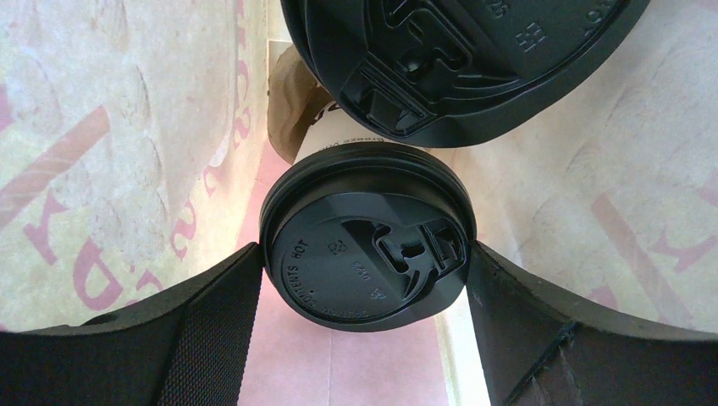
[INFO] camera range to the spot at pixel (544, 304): 8.5 centimeters
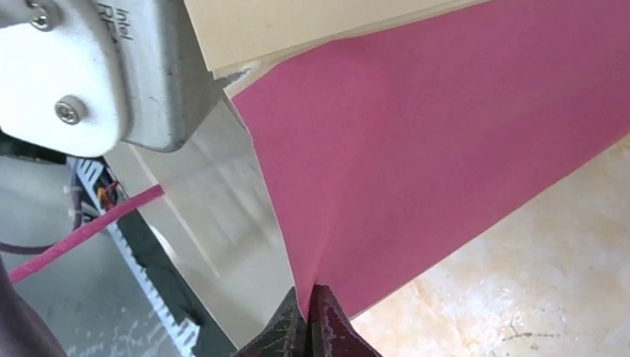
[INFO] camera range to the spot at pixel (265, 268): 40.4 centimeters
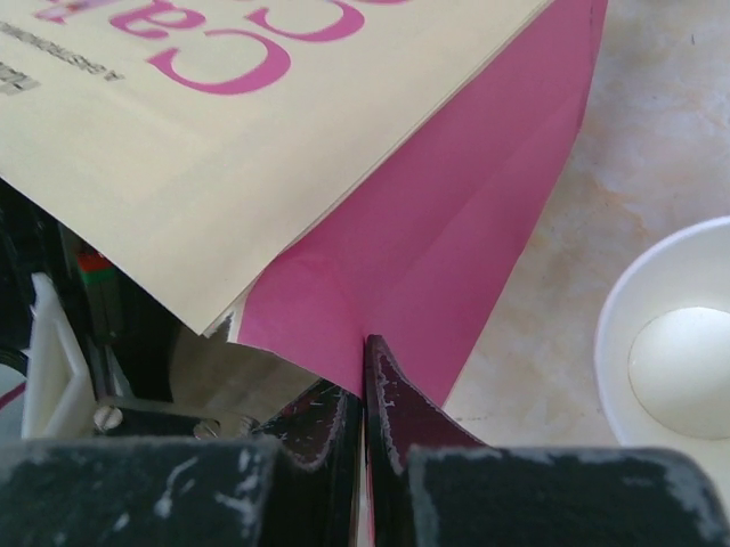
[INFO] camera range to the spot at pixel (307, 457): 6.7 centimeters
